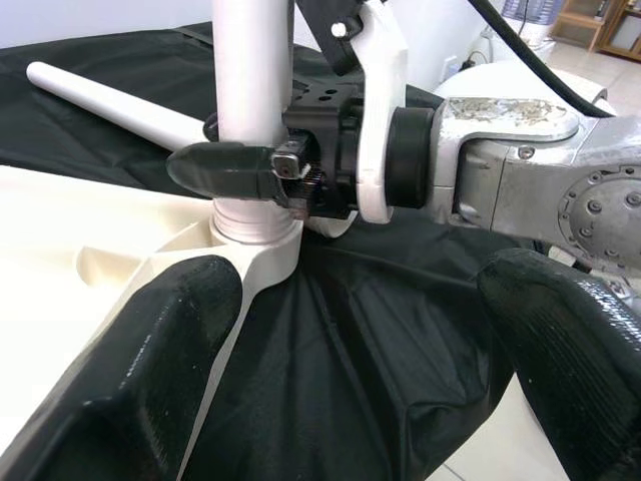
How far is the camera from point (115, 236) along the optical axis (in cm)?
18.8

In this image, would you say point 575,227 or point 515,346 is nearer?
point 515,346

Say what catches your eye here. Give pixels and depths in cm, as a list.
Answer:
- corner socket [272,263]: 19.1 cm

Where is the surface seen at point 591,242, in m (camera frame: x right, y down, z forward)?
(0.092, 0.000, 0.140)

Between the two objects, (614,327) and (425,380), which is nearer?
(614,327)

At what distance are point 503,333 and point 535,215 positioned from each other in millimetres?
78

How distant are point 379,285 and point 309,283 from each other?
36mm

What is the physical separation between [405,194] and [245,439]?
108mm

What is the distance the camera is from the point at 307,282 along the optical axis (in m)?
0.20

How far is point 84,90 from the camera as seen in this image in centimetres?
28.4

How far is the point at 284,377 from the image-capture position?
0.544 feet

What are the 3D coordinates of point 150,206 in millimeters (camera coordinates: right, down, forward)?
(-82, -17, 194)

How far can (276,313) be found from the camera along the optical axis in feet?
0.62

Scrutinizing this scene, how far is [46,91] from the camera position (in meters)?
0.31

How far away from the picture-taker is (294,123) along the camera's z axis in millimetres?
158

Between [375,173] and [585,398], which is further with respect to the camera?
[375,173]

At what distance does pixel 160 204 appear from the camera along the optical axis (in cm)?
19.4

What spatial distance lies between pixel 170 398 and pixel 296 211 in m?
0.12
